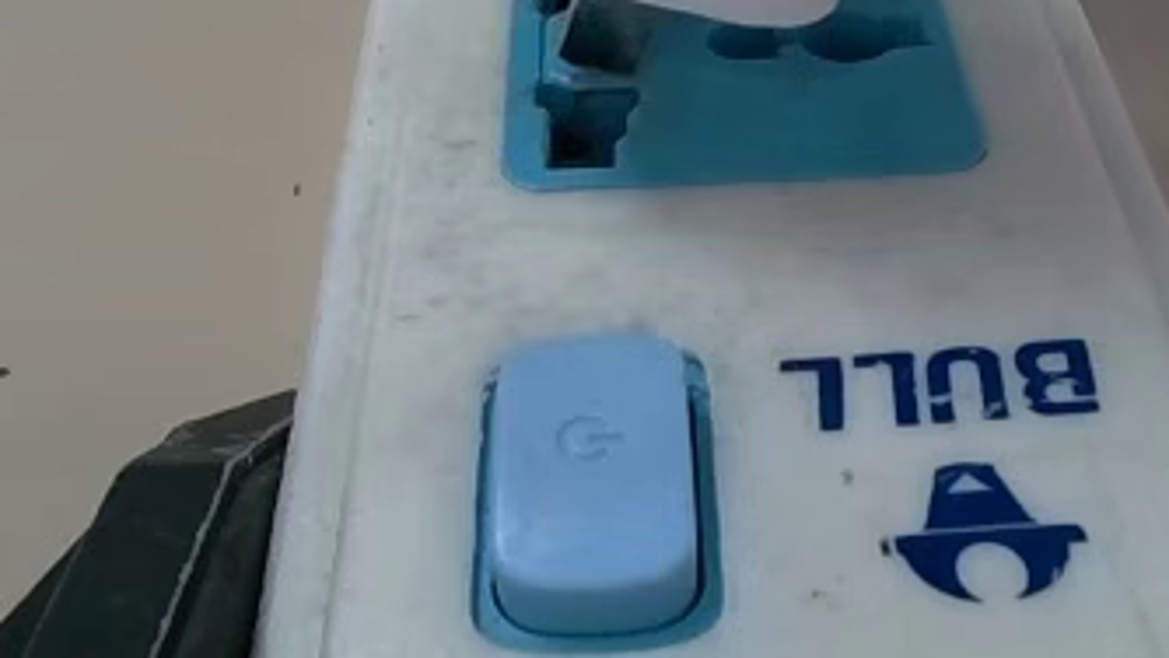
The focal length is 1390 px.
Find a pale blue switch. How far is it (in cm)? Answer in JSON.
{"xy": [593, 449], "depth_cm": 7.1}
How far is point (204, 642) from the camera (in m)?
0.065
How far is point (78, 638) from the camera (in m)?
0.063
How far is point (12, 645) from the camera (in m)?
0.065
